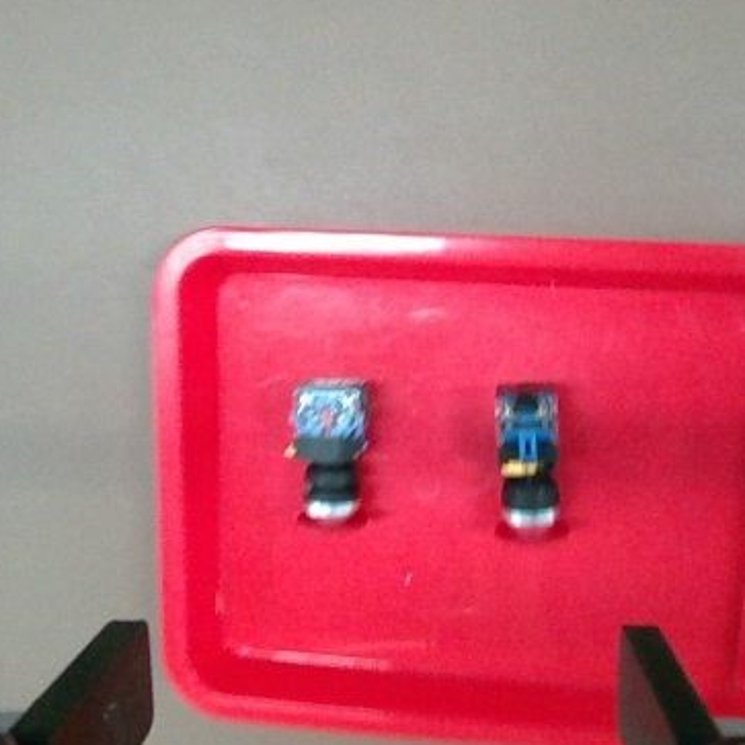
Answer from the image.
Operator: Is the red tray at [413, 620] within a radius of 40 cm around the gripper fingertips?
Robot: yes
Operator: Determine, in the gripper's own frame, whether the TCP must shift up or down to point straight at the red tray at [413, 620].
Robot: down
